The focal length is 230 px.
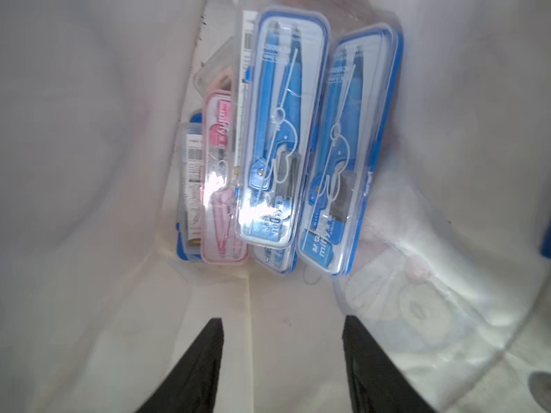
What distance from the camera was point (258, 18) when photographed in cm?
14.4

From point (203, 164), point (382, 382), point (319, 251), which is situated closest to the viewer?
point (382, 382)

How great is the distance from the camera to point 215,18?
0.224m

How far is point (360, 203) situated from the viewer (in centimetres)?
15.3

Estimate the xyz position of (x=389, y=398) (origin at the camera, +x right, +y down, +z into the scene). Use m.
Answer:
(0.031, 0.048, 0.062)

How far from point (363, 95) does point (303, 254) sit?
0.111 meters

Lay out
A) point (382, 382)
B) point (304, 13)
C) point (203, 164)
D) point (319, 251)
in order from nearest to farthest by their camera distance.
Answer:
point (382, 382) → point (304, 13) → point (319, 251) → point (203, 164)

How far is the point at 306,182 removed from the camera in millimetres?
173

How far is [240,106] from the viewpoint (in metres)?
0.173

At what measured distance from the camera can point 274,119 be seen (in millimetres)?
159

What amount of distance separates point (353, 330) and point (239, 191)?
12.1 cm

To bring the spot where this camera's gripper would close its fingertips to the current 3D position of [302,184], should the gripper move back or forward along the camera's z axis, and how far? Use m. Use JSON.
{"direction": "forward", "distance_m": 0.074}

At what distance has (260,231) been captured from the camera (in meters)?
0.186

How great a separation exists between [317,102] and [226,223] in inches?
5.59

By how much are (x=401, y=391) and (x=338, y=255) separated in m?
0.101

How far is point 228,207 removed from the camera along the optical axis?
23.5 centimetres

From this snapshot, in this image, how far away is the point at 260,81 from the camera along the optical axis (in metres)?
0.153

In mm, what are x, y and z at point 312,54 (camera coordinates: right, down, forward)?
(23, -88, 143)

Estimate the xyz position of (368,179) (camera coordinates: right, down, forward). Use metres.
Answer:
(0.060, -0.016, 0.148)

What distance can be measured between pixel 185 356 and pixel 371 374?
0.060 metres

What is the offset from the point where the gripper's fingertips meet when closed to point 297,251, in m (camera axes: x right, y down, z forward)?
(0.017, -0.016, 0.089)

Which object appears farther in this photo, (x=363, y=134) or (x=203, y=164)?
(x=203, y=164)

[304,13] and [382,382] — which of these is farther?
[304,13]

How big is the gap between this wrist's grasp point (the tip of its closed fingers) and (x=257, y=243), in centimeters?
9.9

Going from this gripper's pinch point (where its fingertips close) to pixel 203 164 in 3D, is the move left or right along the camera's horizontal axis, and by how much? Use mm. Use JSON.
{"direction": "left", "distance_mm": 73}

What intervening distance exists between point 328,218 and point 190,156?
0.505 ft
